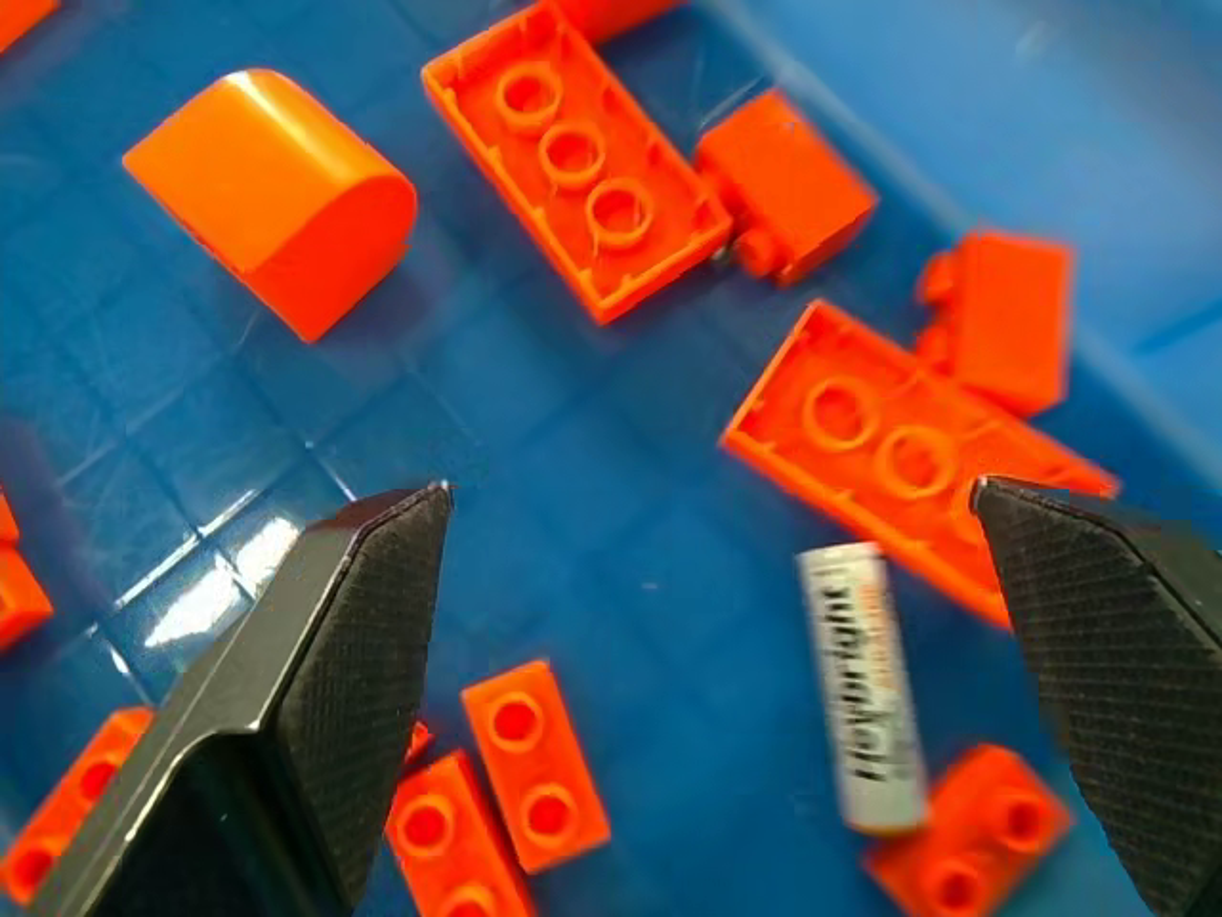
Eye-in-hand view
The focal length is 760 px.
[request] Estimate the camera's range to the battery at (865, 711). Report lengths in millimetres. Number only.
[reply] 121
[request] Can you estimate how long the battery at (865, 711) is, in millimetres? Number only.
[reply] 46
